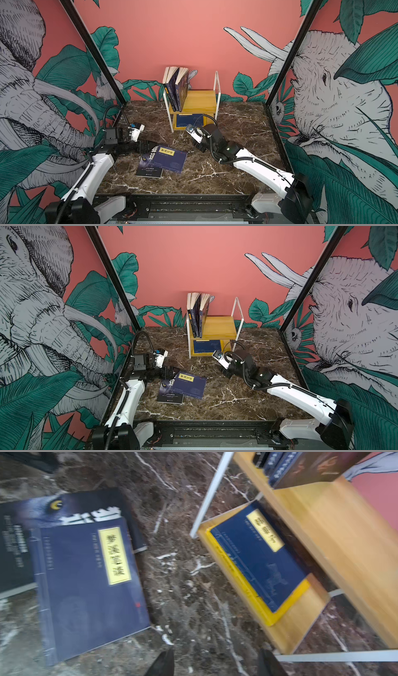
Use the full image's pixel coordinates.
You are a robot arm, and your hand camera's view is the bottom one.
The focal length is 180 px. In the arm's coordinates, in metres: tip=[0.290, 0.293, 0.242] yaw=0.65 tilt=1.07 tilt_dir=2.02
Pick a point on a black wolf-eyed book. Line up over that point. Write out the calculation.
Black wolf-eyed book: pixel (4, 546)
Where the gripper would land: (161, 673)
Error right in the image: about -0.247 m
Error up in the image: about 0.148 m
Image right, in the arm's axes = (cos(yaw), sin(yaw)) = (cos(0.65), sin(0.65)) = (0.796, 0.605)
Image up, in the arm's axes = (-sin(yaw), cos(yaw)) = (-0.605, 0.796)
Move = error right * image right + error up * image up = -0.247 * (0.796, 0.605) + 0.148 * (-0.605, 0.796) = (-0.286, -0.032) m
Target = tip + move = (0.290, 0.293) + (-0.286, -0.032) = (0.004, 0.261) m
Distance to move = sqrt((-0.286)^2 + (-0.032)^2) = 0.288 m
Lined up before moving (within 0.02 m)? 0.288 >= 0.02, so no
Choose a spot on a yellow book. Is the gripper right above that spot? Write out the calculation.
Yellow book: pixel (251, 597)
Where the gripper would land: (161, 673)
Error right in the image: about 0.139 m
Error up in the image: about 0.112 m
Image right, in the arm's axes = (cos(yaw), sin(yaw)) = (cos(0.65), sin(0.65)) = (0.796, 0.605)
Image up, in the arm's axes = (-sin(yaw), cos(yaw)) = (-0.605, 0.796)
Move = error right * image right + error up * image up = 0.139 * (0.796, 0.605) + 0.112 * (-0.605, 0.796) = (0.043, 0.173) m
Target = tip + move = (0.290, 0.293) + (0.043, 0.173) = (0.333, 0.466) m
Distance to move = sqrt(0.043^2 + 0.173^2) = 0.178 m
Lined up (within 0.02 m)? 0.178 >= 0.02, so no
